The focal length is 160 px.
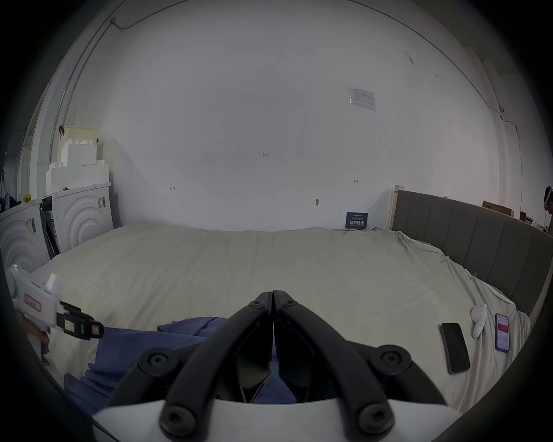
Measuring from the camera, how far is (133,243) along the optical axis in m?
0.62

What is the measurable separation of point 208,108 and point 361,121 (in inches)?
40.85

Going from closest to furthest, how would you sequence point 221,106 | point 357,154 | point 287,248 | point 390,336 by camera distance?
point 390,336 → point 287,248 → point 221,106 → point 357,154

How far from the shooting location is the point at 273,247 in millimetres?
730

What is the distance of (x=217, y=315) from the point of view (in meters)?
0.33

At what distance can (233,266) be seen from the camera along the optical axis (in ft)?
1.80

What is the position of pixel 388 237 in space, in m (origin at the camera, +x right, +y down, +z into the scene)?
(0.665, 0.094, 0.825)

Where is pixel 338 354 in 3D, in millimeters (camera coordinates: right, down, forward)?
(23, 49, 44)

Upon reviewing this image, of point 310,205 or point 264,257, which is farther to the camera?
point 310,205

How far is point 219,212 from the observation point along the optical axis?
102.0 cm

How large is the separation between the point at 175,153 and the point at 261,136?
587 millimetres

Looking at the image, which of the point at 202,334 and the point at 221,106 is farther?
the point at 221,106

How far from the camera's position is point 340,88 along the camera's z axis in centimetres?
83.9

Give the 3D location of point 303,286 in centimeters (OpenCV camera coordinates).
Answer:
(7.8, 19.1, 45.2)

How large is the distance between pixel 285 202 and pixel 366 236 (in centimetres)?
53.5

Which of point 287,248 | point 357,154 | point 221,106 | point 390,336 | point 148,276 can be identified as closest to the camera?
point 390,336

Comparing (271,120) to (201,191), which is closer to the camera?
(271,120)

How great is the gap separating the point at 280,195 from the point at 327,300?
73.4 cm

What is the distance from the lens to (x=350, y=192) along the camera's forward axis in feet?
3.38

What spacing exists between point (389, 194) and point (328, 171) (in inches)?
21.16

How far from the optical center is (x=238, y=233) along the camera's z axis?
2.998ft

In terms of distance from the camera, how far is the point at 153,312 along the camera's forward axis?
0.29m

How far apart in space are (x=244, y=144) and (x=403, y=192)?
3.582 feet
